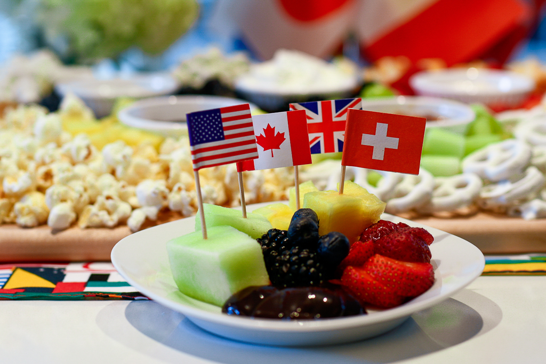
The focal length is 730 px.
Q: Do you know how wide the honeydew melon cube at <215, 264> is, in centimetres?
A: about 3.9 cm
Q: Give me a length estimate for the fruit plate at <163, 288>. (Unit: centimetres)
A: about 14.6 cm
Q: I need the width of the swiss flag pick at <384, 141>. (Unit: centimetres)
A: about 3.6 cm
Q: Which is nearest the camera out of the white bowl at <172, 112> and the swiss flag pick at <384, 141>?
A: the swiss flag pick
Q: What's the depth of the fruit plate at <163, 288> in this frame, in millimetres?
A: about 308 mm
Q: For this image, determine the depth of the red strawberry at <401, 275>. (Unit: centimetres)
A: about 30.4 cm
